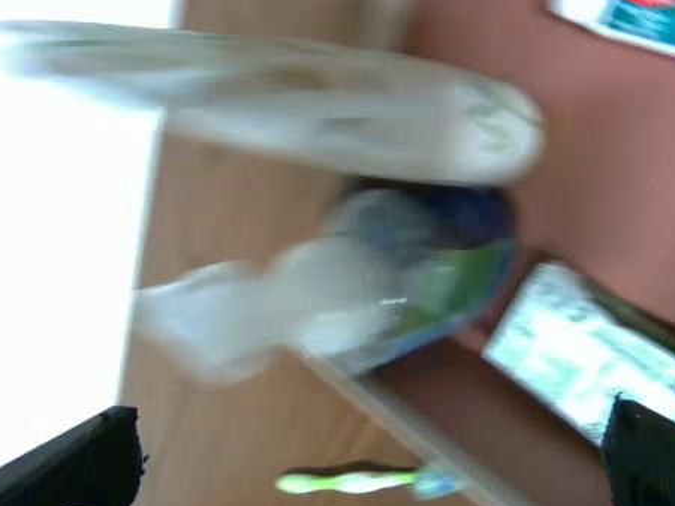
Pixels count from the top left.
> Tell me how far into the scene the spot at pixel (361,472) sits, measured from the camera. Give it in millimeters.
About 333 millimeters
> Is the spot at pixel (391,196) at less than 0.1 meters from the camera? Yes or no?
No
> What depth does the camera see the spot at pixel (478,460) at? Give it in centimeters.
About 19 centimeters
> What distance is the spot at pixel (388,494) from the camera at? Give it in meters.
About 0.32 meters
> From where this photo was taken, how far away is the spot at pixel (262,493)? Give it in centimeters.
About 42 centimeters
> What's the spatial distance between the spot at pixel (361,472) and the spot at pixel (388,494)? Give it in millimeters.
About 23 millimeters
